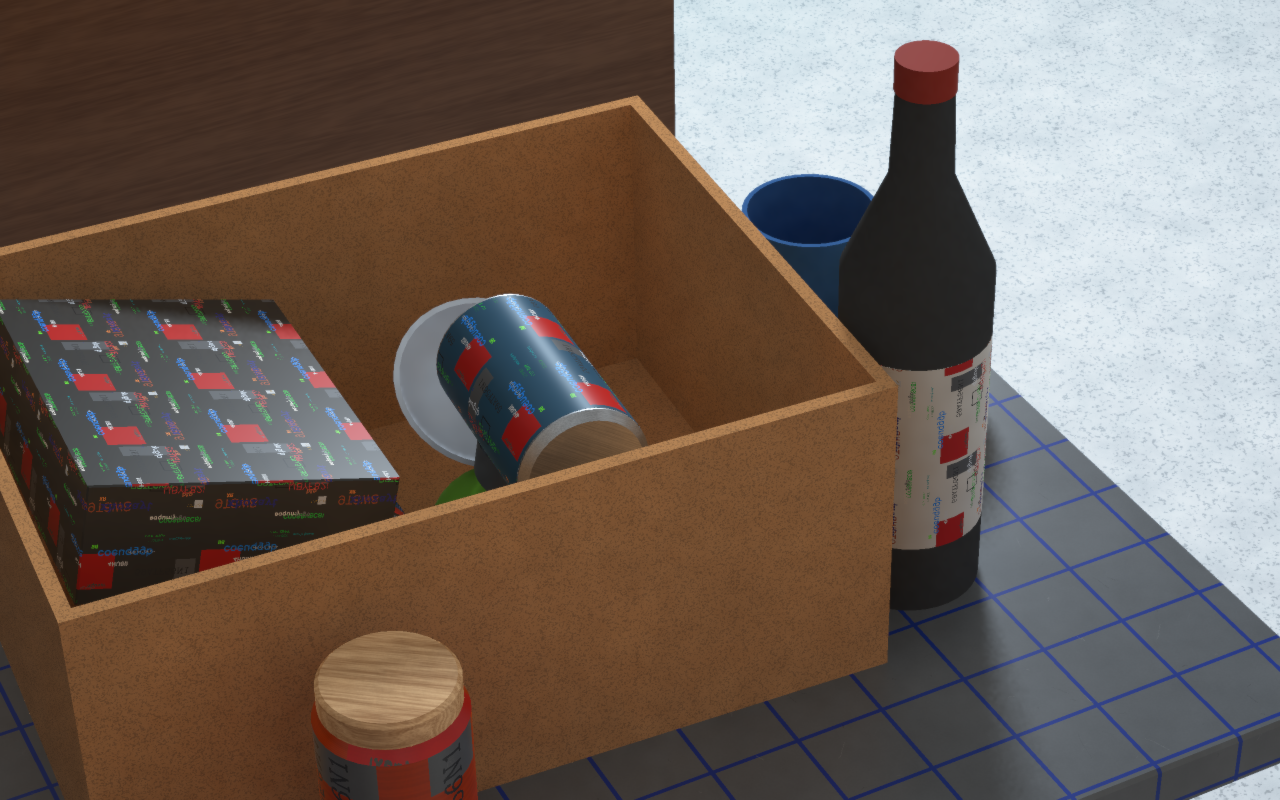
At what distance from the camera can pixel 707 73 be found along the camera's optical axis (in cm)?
340.6

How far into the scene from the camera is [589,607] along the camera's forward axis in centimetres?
134.8

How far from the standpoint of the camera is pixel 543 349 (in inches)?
54.44

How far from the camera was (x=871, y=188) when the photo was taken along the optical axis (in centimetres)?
319.2

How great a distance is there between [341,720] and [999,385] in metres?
0.55

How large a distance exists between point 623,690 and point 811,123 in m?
1.98

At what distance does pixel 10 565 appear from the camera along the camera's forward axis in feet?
4.40

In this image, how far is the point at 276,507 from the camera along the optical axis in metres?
1.32

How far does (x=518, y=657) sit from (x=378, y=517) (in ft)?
0.30

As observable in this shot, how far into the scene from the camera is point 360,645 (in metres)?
1.26

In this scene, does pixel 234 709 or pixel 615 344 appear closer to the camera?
pixel 234 709

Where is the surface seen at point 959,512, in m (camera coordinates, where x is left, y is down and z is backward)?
(-0.160, 0.056, -1.458)

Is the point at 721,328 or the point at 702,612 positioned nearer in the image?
the point at 702,612

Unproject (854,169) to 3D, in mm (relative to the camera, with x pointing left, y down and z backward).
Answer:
(-238, -256, -3225)

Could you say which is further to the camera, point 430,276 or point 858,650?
point 430,276

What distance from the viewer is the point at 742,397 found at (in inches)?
60.04

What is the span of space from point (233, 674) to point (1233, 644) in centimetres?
50.9

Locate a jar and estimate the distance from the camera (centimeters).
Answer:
(393, 721), 121.7 centimeters

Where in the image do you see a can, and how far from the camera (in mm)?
(530, 390), 1358 mm
